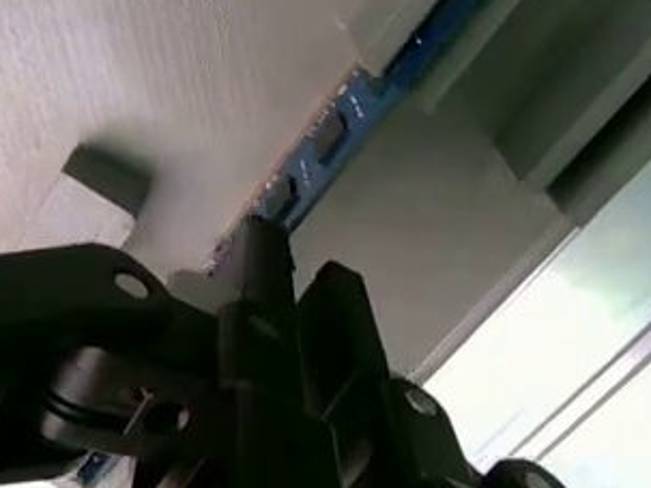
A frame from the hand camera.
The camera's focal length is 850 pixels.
Tell me how far into the scene the point at x=301, y=446 sits, measured from the camera. -> 9.3 centimeters
Camera distance of the point at x=647, y=52? -> 14.5 centimeters
Work out how far the point at x=445, y=319 is from the camera's viewpoint. -> 19.2 centimeters
Which one is more in the foreground, the point at x=368, y=188 or the point at x=106, y=351? -> The point at x=106, y=351
The point at x=499, y=289 is further than the point at x=471, y=9 by how much? -> 5.7 centimeters
Judging from the image, how far is the point at x=368, y=188 from the point at x=471, y=9? -> 4.7 centimeters
